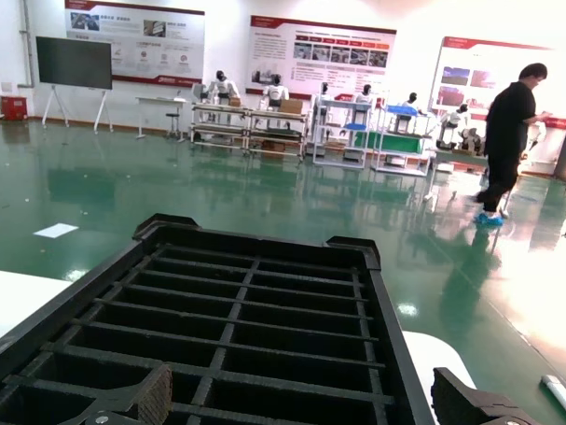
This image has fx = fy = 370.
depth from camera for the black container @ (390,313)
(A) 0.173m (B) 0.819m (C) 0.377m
C
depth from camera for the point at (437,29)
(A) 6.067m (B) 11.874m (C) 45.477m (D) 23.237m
A
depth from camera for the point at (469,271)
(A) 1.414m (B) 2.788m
B
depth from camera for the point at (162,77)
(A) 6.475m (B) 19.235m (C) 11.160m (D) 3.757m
A
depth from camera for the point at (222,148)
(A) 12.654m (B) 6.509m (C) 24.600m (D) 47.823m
B
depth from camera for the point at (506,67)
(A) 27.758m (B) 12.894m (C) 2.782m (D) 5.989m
D
